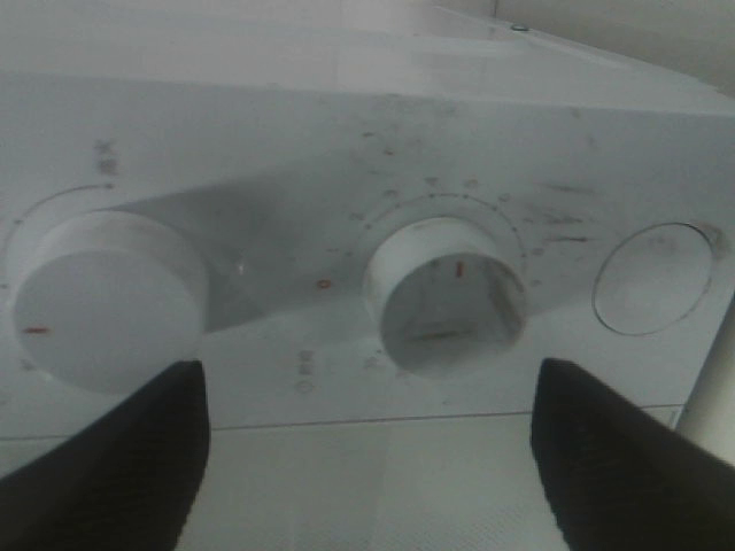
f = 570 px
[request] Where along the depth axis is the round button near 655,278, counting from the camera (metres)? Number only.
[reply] 0.158
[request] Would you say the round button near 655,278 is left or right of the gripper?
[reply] right
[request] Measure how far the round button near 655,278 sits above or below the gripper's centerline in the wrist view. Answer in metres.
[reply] up by 0.009
